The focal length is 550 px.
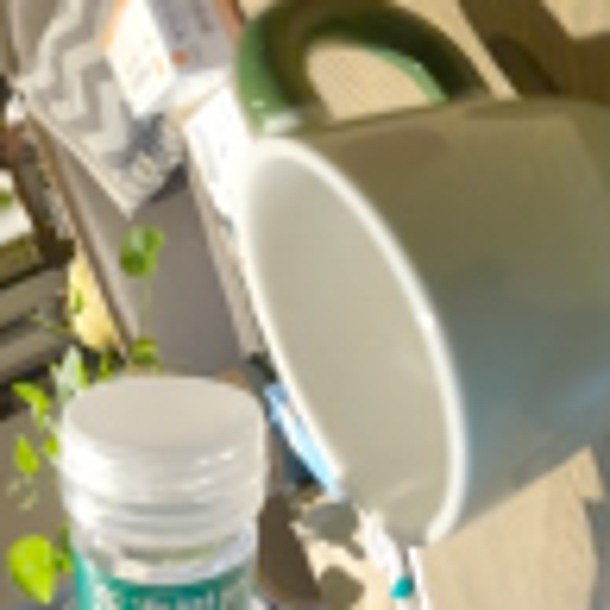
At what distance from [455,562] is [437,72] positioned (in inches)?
10.63

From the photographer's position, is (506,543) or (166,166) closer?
(506,543)

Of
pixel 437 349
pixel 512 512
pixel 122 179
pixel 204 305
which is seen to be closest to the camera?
pixel 437 349

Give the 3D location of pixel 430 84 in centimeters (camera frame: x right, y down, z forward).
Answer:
(3.5, -5.8, 13.1)

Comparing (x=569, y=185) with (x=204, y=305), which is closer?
(x=569, y=185)

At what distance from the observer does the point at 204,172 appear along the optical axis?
0.488 m

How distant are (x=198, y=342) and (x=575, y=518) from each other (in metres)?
1.334

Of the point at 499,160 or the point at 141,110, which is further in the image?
the point at 141,110

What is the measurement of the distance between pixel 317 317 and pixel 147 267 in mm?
362

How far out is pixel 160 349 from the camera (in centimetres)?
144.8

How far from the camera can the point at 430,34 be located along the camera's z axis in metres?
0.126

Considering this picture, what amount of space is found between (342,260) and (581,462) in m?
0.119

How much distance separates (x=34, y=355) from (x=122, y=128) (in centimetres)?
398.2

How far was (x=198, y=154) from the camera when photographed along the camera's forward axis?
482 millimetres

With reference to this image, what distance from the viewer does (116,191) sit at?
1.259m

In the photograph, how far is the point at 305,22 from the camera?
0.117m

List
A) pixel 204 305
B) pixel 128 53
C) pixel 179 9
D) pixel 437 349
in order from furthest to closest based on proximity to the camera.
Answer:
pixel 204 305 > pixel 128 53 > pixel 179 9 > pixel 437 349

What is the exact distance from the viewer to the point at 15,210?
14.471 feet

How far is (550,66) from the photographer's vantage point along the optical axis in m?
0.130

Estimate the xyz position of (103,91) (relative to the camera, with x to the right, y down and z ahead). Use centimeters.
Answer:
(-37.8, -46.7, 103.5)

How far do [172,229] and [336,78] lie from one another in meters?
1.184

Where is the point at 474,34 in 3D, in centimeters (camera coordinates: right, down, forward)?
(5.8, -8.7, 14.9)

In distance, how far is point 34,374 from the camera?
4.021 meters
